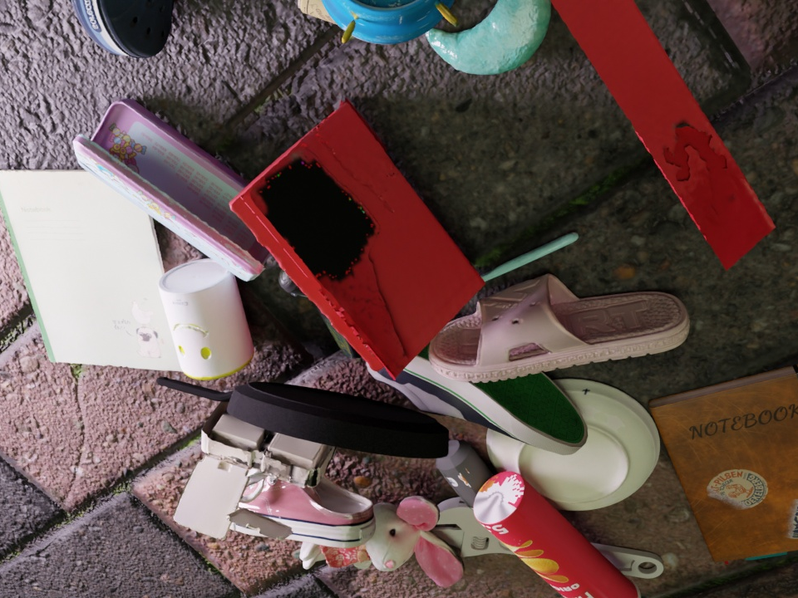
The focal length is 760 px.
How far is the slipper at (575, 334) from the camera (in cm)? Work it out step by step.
Edge pixels: (428, 350), (685, 306)
Physical span across the view ≈ 24.5 cm
Span in the image = √((685 - 428)² + (350 - 306)²) = 261 px
Depth = focal length × physical span / span in the image = 760 × 24.5 / 261 = 71.3 cm
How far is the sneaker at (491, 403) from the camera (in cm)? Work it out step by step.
Edge pixels: (368, 366), (587, 435)
Physical span across the view ≈ 23.8 cm
Span in the image = √((587 - 368)² + (435 - 366)²) = 230 px
Depth = focal length × physical span / span in the image = 760 × 23.8 / 230 = 78.6 cm
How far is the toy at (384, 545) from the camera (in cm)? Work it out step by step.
Edge pixels: (301, 545), (463, 567)
Physical span across the view ≈ 20.0 cm
Span in the image = √((463 - 301)² + (567 - 545)²) = 163 px
Depth = focal length × physical span / span in the image = 760 × 20.0 / 163 = 93.3 cm
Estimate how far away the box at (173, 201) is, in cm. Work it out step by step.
Edge pixels: (77, 136), (264, 269)
Physical span across the view ≈ 22.7 cm
Span in the image = √((264 - 77)² + (269 - 136)²) = 229 px
Depth = focal length × physical span / span in the image = 760 × 22.7 / 229 = 75.3 cm
